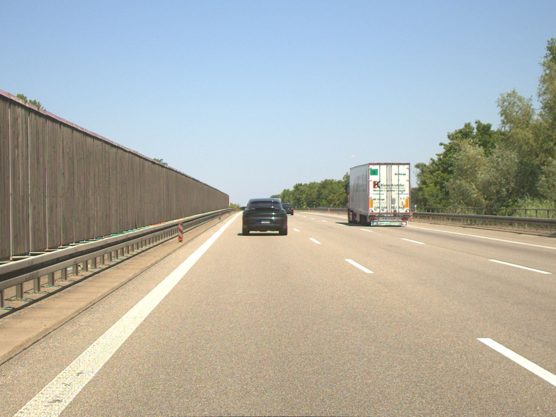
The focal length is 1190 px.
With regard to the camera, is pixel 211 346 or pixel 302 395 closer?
pixel 302 395

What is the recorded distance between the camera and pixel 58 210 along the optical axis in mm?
25640

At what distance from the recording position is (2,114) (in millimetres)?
20198

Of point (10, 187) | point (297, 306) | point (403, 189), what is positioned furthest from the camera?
point (403, 189)

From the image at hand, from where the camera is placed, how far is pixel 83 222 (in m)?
29.4

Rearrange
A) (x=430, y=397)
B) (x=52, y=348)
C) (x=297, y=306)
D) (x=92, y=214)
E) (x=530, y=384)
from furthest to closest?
(x=92, y=214) > (x=297, y=306) > (x=52, y=348) > (x=530, y=384) > (x=430, y=397)

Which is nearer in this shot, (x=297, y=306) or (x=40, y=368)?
(x=40, y=368)

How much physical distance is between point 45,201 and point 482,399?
1607cm

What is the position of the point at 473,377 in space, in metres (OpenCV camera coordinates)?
(1.72, 1.48, 10.52)

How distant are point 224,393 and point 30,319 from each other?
220 inches

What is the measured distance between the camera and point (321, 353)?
12.2 meters

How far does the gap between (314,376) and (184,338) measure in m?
3.15

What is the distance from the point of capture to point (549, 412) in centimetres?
882

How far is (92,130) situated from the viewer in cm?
3093

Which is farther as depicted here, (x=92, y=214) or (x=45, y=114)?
(x=92, y=214)

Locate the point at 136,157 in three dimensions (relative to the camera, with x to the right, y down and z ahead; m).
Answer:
(-5.00, -1.78, 42.00)

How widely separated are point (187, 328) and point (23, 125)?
29.2ft

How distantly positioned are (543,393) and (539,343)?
372 centimetres

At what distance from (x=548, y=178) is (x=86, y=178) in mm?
47378

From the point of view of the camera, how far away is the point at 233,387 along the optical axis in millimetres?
9749

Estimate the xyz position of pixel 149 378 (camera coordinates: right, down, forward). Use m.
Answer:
(-1.11, 1.46, 10.26)

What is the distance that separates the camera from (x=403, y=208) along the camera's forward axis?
73073 millimetres

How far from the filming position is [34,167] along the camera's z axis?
23.0 meters
